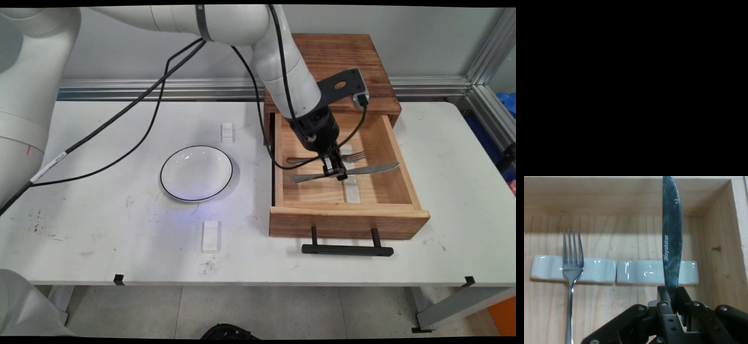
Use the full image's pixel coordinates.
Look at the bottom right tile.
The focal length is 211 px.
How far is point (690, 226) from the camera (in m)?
0.330
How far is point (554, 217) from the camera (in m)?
0.326
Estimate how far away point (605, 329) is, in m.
0.110
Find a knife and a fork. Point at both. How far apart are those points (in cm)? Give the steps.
Knife: at (670, 242), depth ≈ 17.4 cm
Fork: at (572, 267), depth ≈ 29.0 cm
Gap in the image plane ≈ 11.8 cm
Depth gap = 29.0 - 17.4 = 11.6 cm
Total distance = √(gap in the image plane² + depth gap²) = √(11.8² + 11.6²) = 16.5 cm
